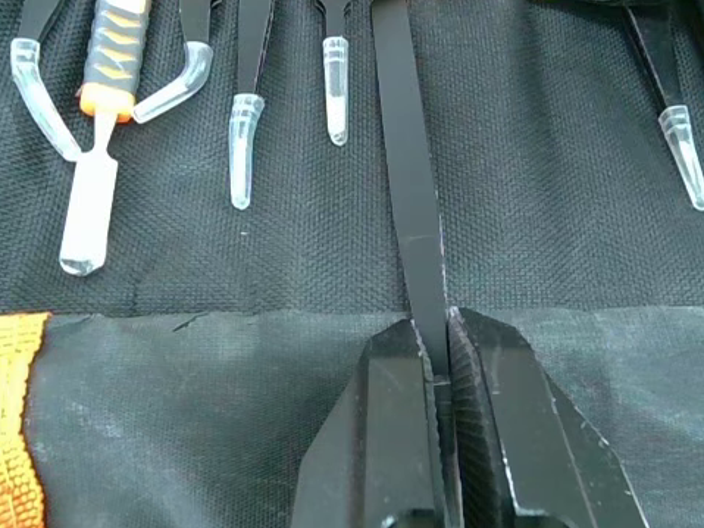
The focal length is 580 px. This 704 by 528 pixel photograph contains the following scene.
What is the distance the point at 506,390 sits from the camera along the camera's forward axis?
70 mm

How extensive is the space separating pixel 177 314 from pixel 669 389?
89 mm

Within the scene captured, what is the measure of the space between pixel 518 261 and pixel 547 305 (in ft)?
0.034

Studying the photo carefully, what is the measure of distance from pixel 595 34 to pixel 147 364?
128 millimetres

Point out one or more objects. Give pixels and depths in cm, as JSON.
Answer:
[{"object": "slim black tweezer", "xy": [409, 175], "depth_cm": 11.8}]

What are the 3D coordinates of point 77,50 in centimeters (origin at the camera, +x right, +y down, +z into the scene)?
(-5.6, -4.4, 12.2)

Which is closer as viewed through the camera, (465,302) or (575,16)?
(465,302)

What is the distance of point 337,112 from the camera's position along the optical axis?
0.124 m

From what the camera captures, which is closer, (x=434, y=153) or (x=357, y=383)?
(x=357, y=383)

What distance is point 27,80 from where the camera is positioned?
0.369ft

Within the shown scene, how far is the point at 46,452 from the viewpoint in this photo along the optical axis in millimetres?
90

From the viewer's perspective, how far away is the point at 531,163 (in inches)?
4.84

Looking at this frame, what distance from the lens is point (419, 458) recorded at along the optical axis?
0.202 ft

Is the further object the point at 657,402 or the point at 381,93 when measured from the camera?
the point at 381,93

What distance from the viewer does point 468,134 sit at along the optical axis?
0.125m

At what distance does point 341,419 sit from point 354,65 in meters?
0.087

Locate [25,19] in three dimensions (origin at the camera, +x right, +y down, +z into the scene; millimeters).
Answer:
(-64, -48, 118)

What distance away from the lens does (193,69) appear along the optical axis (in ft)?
0.408
